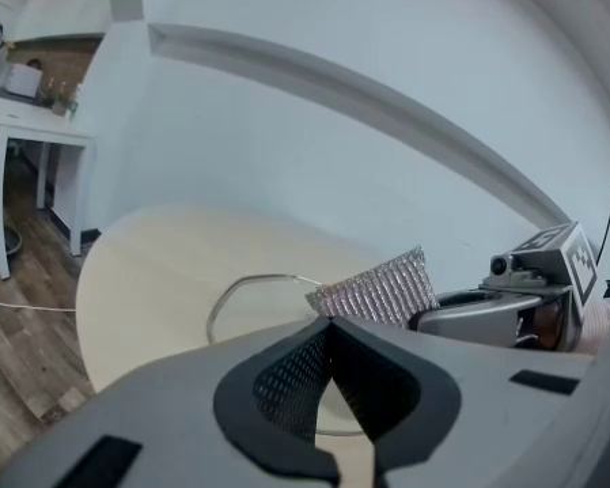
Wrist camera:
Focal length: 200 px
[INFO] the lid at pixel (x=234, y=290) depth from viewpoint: 335mm
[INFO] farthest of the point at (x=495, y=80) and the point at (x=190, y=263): the point at (x=495, y=80)
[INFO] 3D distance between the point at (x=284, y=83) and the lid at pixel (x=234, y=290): 1039mm
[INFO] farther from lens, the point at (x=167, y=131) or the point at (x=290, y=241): the point at (x=167, y=131)
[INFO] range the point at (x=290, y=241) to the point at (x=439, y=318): 603mm
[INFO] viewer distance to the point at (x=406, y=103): 744mm
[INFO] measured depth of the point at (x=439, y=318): 118mm
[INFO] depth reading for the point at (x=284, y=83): 867mm
